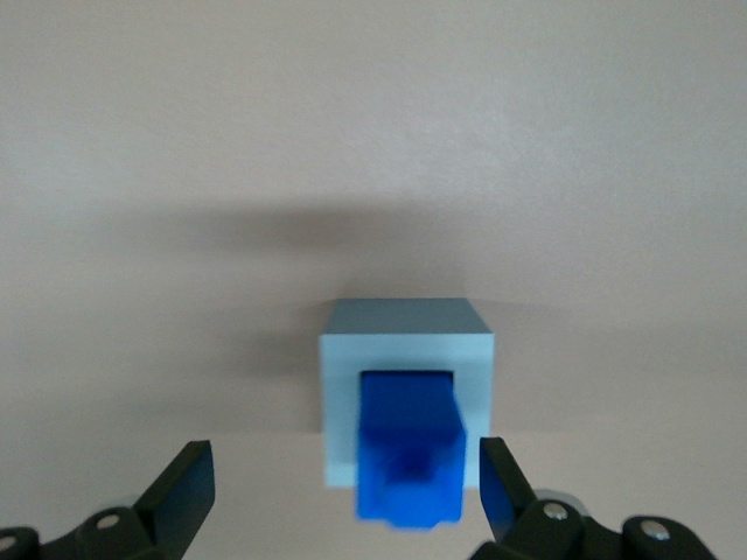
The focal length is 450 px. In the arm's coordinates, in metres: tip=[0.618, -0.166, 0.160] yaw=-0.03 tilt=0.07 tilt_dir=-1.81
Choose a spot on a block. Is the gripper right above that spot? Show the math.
Block: pixel (411, 431)
Spot straight below the gripper: (363, 350)
Offset right in the picture ≈ 0.023 m
Offset up in the picture ≈ -0.017 m
Picture right, in the arm's axes = (cos(yaw), sin(yaw)) = (cos(-0.03), sin(-0.03)) = (1.000, -0.030)
Picture up, in the arm's axes = (-sin(yaw), cos(yaw)) = (0.030, 1.000)
Move = offset right · picture right + offset up · picture up = 0.023 · (1.000, -0.030) + (-0.017) · (0.030, 1.000) = (0.022, -0.018) m
Target = tip + move = (0.618, -0.166) + (0.022, -0.018) = (0.640, -0.184) m
Length of the move = √(0.022² + (-0.018)²) = 0.028 m
Lined up (within 0.02 m)? 0.028 ≥ 0.02, so no
